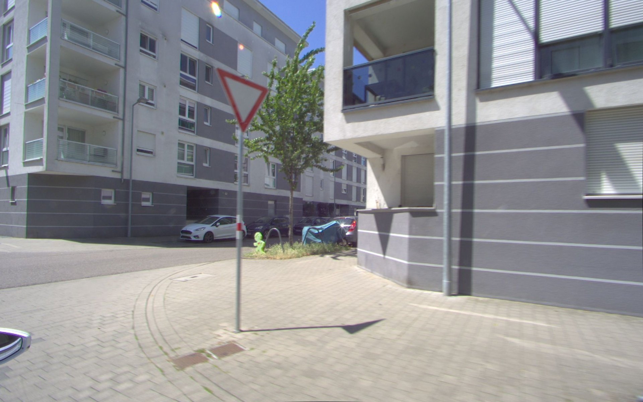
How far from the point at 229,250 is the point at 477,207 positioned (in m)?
10.6

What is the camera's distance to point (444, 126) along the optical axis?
6231 millimetres

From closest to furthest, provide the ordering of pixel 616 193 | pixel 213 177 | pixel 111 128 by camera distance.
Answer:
pixel 616 193 → pixel 111 128 → pixel 213 177

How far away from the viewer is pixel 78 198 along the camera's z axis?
55.2ft

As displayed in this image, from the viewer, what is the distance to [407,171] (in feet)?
30.5

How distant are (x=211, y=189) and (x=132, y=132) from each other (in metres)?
6.99

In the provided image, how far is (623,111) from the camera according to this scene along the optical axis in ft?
16.7

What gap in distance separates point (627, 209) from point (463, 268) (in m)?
2.47

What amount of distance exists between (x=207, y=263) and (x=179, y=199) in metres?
12.8

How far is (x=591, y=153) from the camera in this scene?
5255 mm

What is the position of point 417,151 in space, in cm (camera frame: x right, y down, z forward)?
(262, -147, 901)

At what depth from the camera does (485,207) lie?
5.84 m

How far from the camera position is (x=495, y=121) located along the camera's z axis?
5802mm

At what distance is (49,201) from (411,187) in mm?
17548

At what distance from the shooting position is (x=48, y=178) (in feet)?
54.3

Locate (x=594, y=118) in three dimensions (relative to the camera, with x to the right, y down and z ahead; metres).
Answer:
(4.36, -1.36, 5.25)

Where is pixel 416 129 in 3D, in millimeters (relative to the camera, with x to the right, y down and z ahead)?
(1882, -1477, 6516)

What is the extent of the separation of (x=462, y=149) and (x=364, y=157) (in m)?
3.59

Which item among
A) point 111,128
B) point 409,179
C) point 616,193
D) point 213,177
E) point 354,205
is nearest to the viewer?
point 616,193

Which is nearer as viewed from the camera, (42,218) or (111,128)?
(42,218)

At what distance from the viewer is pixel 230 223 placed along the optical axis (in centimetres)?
1923

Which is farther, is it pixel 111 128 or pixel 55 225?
pixel 111 128

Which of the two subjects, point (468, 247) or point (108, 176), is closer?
point (468, 247)
